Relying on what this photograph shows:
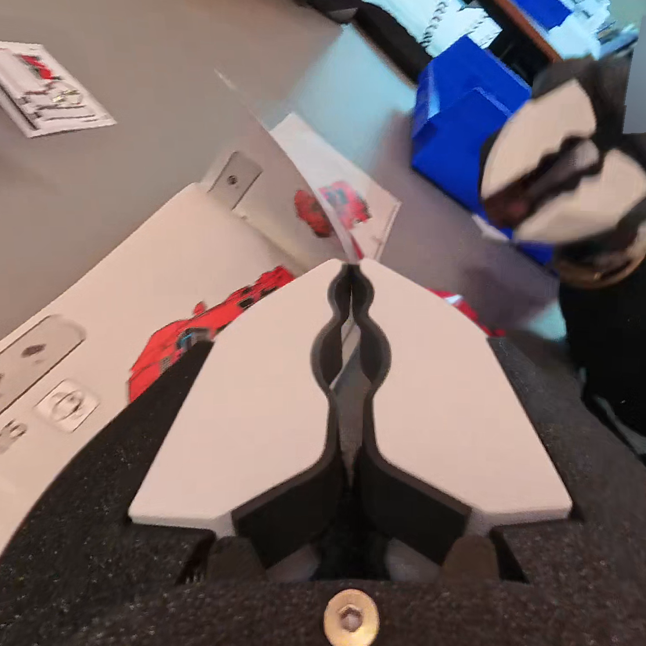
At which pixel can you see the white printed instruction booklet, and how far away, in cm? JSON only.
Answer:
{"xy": [157, 281], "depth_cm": 24.0}

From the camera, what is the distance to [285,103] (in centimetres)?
41.2

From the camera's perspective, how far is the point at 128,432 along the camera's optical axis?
0.080 m

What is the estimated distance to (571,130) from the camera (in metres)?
0.208

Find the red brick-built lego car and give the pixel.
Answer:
(458,296)

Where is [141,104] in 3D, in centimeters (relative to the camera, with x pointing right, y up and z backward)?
(-11.7, 14.4, -30.5)

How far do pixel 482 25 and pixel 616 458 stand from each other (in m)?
3.069

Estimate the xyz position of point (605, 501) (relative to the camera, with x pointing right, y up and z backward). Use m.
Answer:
(0.039, -0.024, -0.064)

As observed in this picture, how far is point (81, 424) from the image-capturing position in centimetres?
18.8

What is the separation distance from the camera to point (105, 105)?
11.30 inches

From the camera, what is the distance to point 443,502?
6.6cm

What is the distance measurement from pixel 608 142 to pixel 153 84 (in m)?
0.292

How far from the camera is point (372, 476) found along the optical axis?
0.244 feet

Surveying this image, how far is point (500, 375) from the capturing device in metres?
0.085

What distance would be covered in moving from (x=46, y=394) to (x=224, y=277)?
107 mm

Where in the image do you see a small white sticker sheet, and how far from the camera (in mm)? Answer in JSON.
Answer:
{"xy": [30, 89], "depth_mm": 257}
